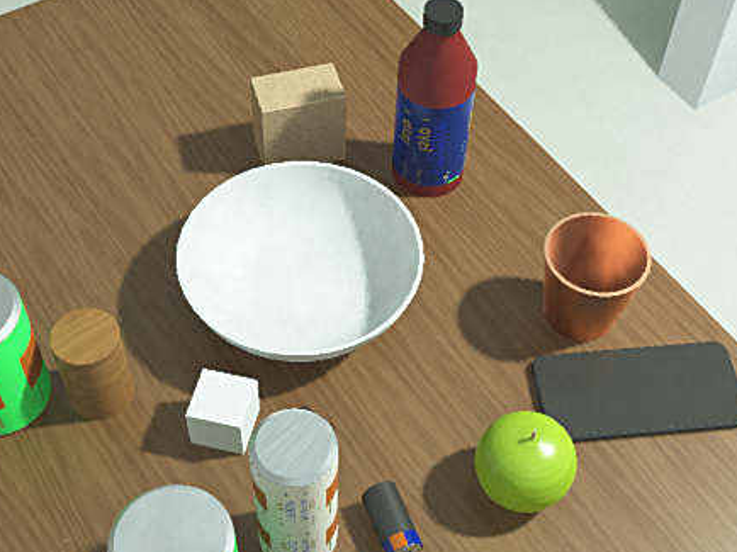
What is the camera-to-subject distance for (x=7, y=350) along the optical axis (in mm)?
751

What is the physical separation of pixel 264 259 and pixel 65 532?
0.883ft

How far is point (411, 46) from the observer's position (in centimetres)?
87.4

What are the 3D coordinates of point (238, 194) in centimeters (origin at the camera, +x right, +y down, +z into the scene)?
(-10.4, -6.5, 91.1)

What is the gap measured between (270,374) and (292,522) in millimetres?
181

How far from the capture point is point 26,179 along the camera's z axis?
0.968 m

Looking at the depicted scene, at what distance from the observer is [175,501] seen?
669mm

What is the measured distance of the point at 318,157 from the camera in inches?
38.53

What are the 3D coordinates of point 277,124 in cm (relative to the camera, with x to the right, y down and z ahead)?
(-7.5, -12.4, 93.4)

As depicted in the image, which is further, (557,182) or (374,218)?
(557,182)

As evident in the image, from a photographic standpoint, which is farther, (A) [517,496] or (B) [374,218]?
(B) [374,218]

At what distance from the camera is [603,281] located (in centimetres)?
89.7

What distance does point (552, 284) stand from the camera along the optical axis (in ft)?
2.752

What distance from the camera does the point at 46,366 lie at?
854mm

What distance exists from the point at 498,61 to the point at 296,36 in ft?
4.309

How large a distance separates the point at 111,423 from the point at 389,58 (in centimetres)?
45.0
